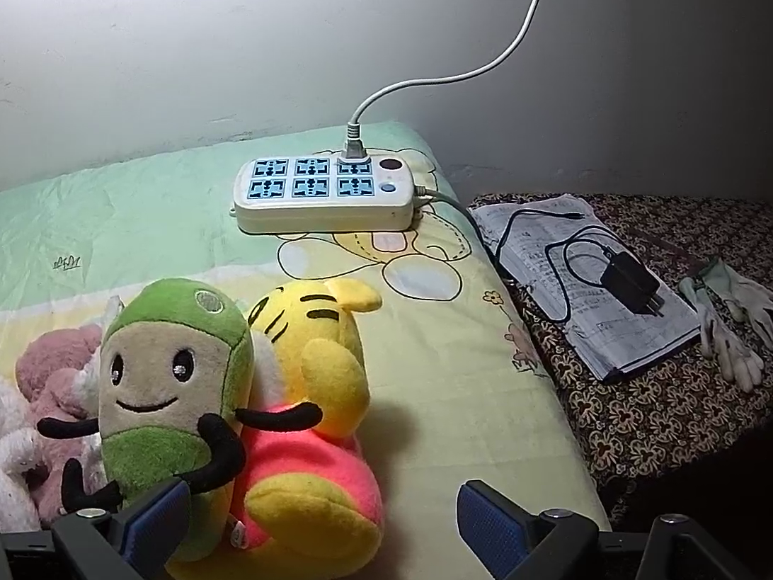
the white power strip near (316, 191) max extent = 16.5 cm
